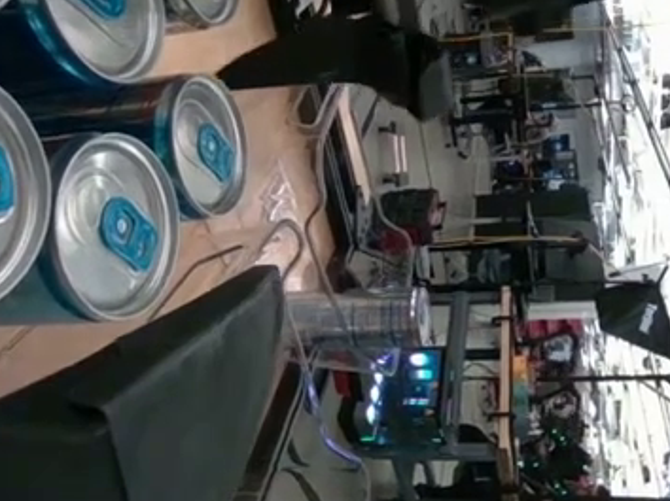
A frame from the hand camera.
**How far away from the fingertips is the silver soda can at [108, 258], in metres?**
Roughly 0.111 metres

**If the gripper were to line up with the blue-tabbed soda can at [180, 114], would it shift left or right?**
Left

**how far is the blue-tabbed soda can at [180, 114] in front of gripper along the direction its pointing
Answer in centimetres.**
Roughly 10.7 centimetres

